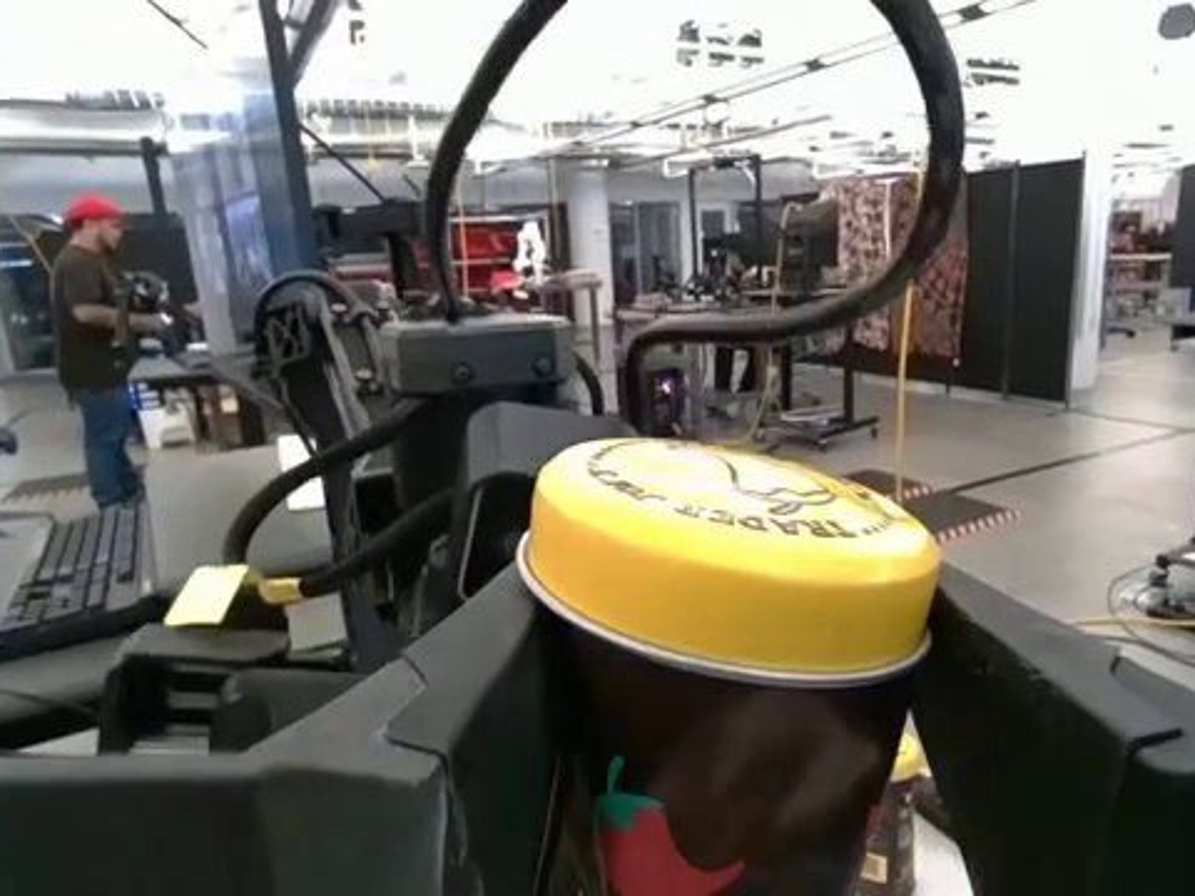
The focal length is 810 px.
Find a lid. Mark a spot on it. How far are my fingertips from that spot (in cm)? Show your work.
Where the fingertips would meet: at (739, 589), depth ≈ 10.9 cm
Lid: at (733, 561), depth ≈ 7.8 cm
Ahead = object depth − fingertip depth = 7.8 − 10.9 = -3.1 cm
Right of the fingertips ≈ -0.4 cm
Down from the fingertips ≈ -0.8 cm
Distance = √(ahead² + right² + down²) = √((-3.1)² + (-0.4)² + (-0.8)²) = 3.2 cm
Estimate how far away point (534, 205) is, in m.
5.231
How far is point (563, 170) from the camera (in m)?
5.188
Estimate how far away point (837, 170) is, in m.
5.444
